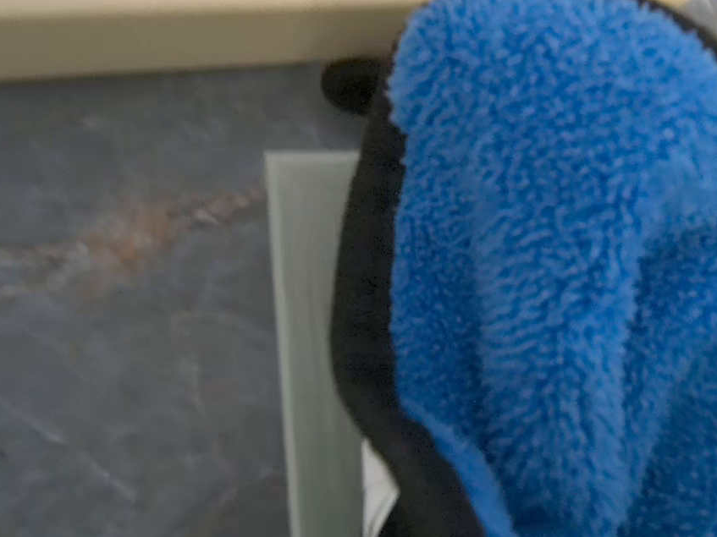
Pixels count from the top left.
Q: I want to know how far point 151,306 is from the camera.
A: 4.7 in
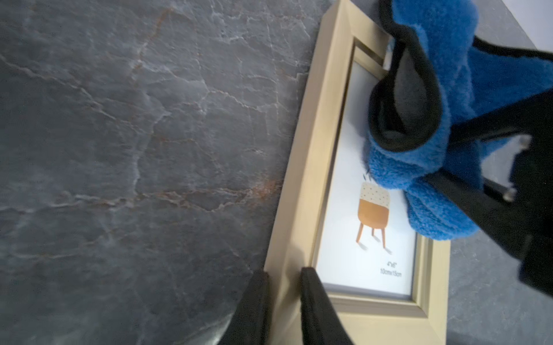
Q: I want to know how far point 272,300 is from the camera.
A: 3.3 in
